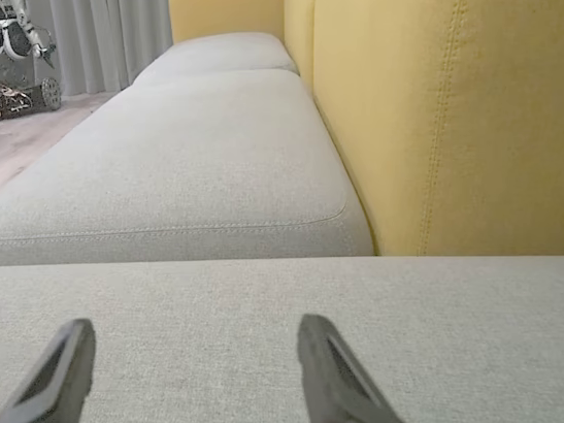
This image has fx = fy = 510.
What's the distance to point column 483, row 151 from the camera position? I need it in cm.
53.8 cm
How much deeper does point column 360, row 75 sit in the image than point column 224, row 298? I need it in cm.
42.8 cm
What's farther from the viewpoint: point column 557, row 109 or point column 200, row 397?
Point column 557, row 109
